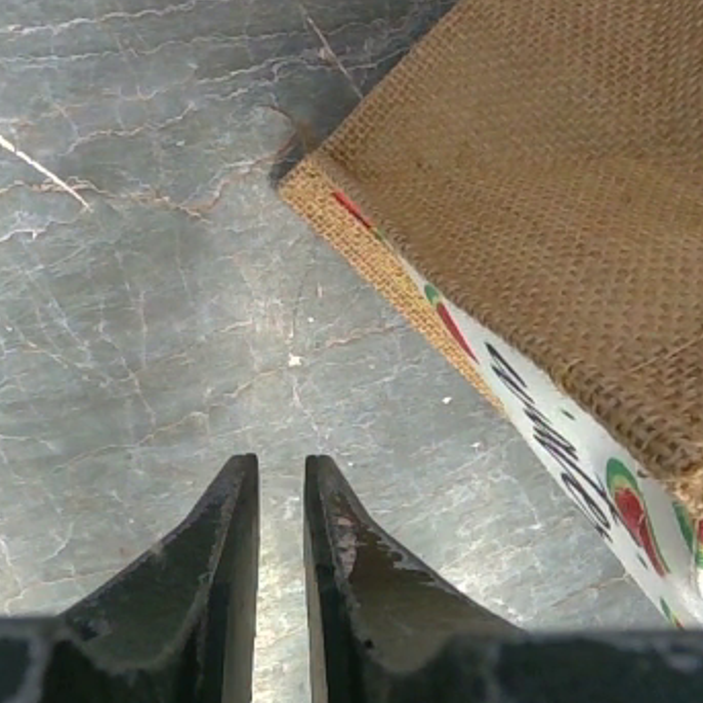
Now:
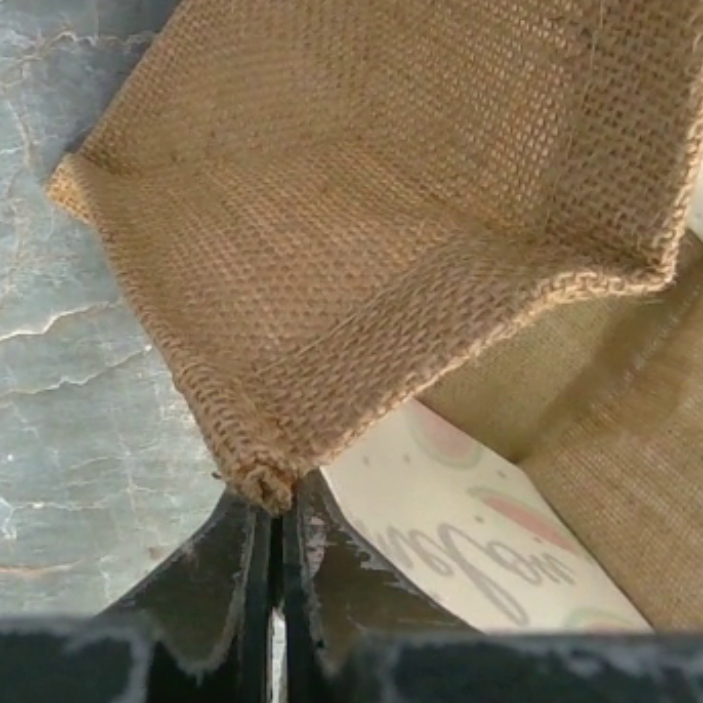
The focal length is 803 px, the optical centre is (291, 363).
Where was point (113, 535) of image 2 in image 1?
out of view
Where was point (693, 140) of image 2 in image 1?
out of view
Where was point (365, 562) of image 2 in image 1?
on the gripper
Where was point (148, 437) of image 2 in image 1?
out of view
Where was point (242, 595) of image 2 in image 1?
on the gripper
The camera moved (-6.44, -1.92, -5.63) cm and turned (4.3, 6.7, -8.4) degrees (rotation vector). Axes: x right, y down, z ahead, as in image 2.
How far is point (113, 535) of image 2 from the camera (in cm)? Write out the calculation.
Match in image 1: out of view, so can't triangulate
Estimated depth ≈ 29.2 cm
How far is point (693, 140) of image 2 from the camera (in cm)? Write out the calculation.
Match in image 1: out of view, so can't triangulate
Estimated depth ≈ 11.4 cm
